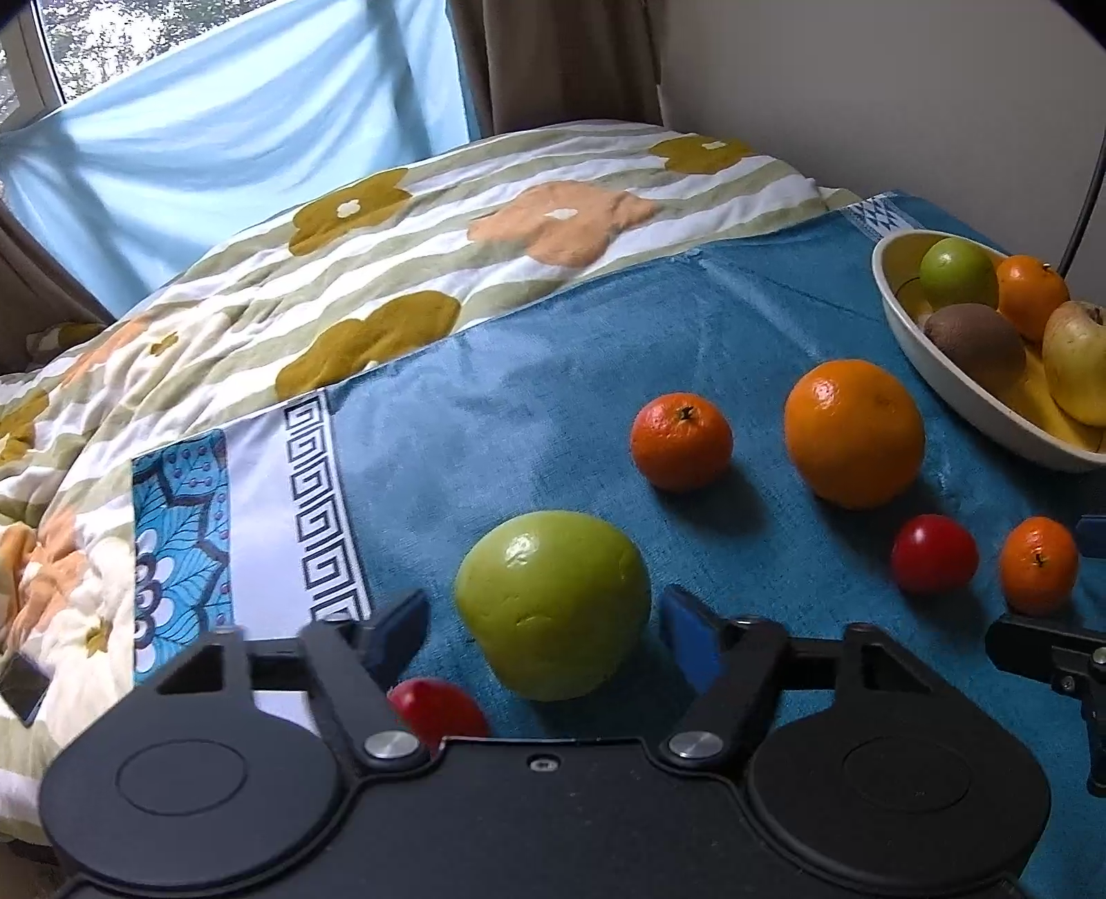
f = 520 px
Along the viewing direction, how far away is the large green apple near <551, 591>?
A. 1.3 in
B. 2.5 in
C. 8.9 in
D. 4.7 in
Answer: D
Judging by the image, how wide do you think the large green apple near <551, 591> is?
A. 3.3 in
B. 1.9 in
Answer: B
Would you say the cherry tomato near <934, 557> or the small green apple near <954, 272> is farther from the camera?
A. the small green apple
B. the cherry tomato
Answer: A
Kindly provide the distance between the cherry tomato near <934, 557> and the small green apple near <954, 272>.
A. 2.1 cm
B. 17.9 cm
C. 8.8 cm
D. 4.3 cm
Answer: B
